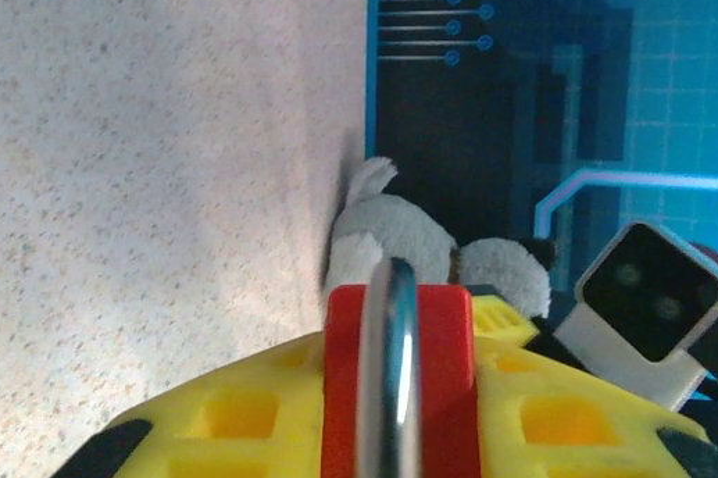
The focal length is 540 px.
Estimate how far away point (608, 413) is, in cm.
6.8
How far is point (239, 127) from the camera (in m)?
0.382
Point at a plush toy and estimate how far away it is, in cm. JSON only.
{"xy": [379, 224], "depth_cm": 53.6}
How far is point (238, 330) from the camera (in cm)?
39.3
